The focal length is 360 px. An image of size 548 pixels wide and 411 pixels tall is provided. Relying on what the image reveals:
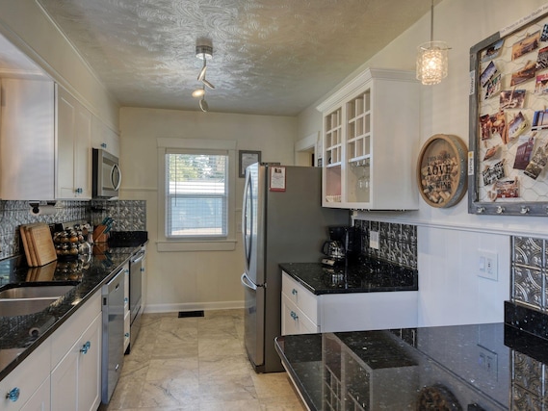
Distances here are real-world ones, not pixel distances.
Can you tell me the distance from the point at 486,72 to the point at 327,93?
84.5 inches

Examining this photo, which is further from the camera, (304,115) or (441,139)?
(304,115)

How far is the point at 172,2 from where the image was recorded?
1992 mm

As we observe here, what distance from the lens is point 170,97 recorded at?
3914mm

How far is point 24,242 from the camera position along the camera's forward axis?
2342 mm

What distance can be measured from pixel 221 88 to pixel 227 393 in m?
2.71

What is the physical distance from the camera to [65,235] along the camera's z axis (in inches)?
110

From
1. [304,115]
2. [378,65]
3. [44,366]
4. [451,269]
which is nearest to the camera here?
[44,366]

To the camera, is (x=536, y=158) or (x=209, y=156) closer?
(x=536, y=158)

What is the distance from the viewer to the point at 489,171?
1615mm

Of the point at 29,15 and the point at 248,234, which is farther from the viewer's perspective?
the point at 248,234

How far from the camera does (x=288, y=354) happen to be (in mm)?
1161

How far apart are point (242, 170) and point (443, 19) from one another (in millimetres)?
3007

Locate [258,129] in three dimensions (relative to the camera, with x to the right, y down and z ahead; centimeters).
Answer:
(-20, -99, 467)

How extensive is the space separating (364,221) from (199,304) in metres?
2.60

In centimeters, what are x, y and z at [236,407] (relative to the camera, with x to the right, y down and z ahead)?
(-25, 136, 240)

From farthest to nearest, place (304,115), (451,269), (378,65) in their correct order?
(304,115) → (378,65) → (451,269)

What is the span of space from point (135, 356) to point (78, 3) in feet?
8.90

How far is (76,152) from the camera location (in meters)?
2.62

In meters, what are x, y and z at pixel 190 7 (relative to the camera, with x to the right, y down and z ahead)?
(-0.48, -1.14, 2.04)

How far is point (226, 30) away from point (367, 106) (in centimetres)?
104

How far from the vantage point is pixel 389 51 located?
2.52 m

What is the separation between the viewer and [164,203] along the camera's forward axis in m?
4.41
